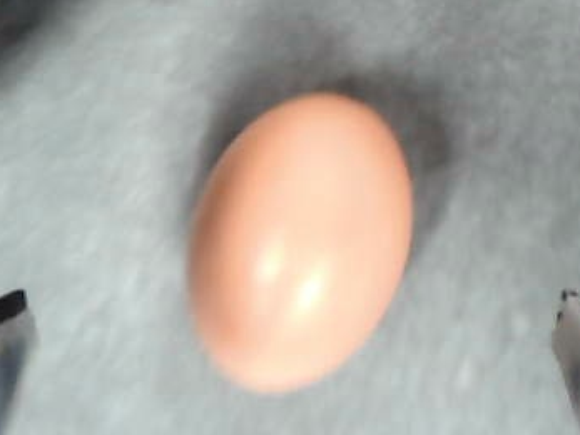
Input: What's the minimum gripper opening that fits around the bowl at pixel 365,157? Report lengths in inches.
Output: not visible
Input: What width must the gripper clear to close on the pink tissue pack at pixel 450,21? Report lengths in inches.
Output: not visible
